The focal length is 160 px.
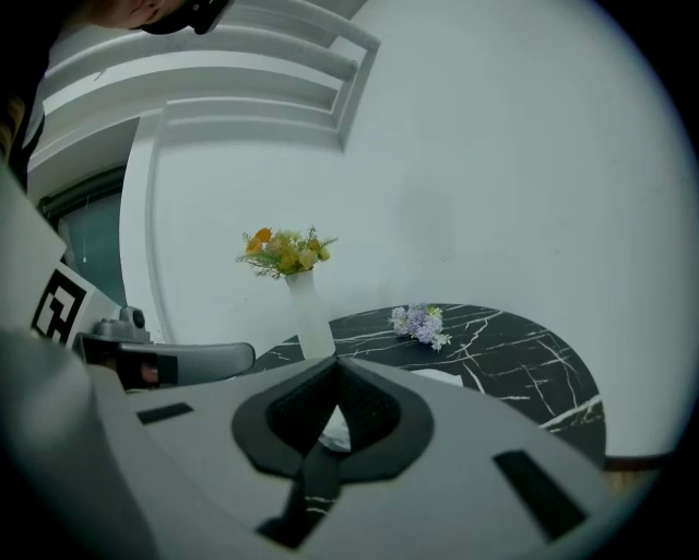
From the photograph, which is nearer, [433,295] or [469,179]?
[469,179]

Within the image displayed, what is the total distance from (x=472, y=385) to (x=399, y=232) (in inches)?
24.68

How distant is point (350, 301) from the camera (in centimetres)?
77.8

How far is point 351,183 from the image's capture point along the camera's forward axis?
83.7 cm

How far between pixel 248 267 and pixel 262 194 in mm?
309

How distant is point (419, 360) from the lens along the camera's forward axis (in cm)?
31.8

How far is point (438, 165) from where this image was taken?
0.471 m

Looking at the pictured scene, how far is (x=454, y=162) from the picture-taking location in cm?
42.2

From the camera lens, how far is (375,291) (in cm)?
86.1

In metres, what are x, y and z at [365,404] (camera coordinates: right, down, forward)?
(0.011, 0.067, 0.076)

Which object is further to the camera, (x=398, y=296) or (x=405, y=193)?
(x=398, y=296)

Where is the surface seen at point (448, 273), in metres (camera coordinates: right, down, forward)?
(0.388, -0.022, 0.558)

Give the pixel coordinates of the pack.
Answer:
(440,376)

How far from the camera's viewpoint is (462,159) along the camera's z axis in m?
0.399

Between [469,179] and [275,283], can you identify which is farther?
[275,283]

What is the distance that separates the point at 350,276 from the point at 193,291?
0.643 meters

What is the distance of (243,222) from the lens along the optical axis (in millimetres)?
552

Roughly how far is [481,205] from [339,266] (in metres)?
0.603
